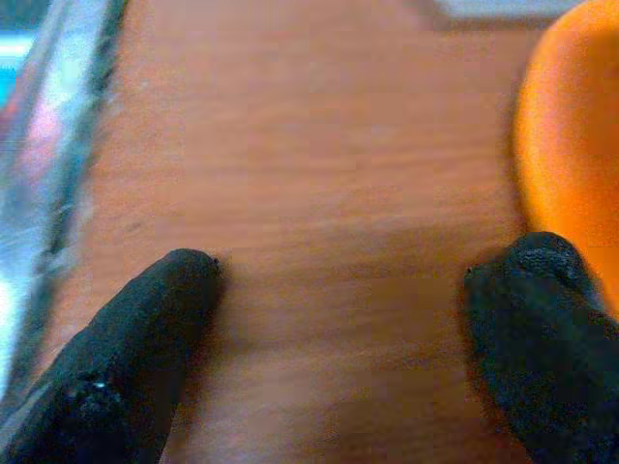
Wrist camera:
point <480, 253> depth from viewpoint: 0.110 m
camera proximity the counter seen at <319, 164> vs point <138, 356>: point <138, 356>
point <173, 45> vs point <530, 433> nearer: point <530, 433>
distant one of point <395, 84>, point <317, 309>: point <395, 84>
